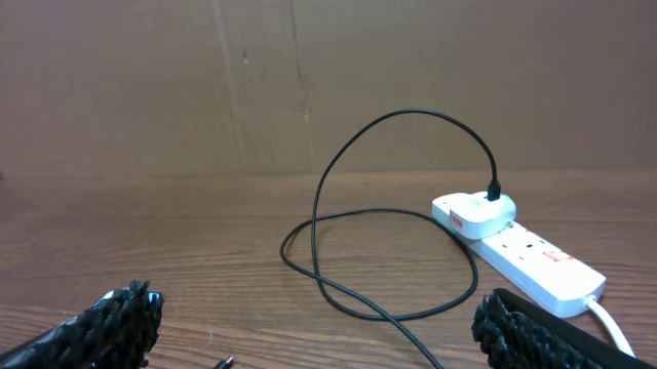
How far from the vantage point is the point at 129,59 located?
63.7cm

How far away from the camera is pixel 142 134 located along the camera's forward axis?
2.313ft

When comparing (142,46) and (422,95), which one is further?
(142,46)

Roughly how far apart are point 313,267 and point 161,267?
204 mm

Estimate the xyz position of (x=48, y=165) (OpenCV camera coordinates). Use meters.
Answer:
(-0.669, -0.043, 0.799)

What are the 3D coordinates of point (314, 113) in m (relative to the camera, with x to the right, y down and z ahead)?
(-0.019, -0.128, 0.609)

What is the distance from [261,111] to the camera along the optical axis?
62.8cm

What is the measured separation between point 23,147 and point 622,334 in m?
1.112

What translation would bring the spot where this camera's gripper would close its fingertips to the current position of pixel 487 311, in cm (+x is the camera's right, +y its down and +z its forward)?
(4.7, 0.2, 0.2)

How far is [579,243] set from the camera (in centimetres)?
38.3

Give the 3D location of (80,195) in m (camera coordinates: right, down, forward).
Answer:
(-0.511, 0.025, 0.690)

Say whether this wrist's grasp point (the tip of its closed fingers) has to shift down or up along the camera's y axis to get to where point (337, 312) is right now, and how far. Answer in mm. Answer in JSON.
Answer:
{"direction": "down", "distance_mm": 95}

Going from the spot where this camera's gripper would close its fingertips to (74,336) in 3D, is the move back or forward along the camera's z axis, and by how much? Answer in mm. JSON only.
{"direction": "back", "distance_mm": 30}

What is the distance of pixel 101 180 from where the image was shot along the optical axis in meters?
0.759

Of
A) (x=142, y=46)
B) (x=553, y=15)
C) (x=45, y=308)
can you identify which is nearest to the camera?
(x=45, y=308)

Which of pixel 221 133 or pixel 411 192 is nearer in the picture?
pixel 411 192

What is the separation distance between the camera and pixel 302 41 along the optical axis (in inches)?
22.02

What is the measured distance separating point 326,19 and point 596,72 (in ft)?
1.368

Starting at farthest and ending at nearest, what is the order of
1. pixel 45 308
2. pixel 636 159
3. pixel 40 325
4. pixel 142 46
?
pixel 142 46
pixel 636 159
pixel 45 308
pixel 40 325

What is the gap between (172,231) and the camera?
51.6 cm

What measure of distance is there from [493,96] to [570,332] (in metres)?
0.545

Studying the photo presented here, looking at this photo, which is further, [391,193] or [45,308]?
[391,193]

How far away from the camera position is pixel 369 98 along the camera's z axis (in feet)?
1.898

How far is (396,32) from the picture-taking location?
0.524 m

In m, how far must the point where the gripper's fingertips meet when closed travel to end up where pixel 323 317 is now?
0.256

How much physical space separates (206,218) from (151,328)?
0.474 metres

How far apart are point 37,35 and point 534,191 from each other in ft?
3.114
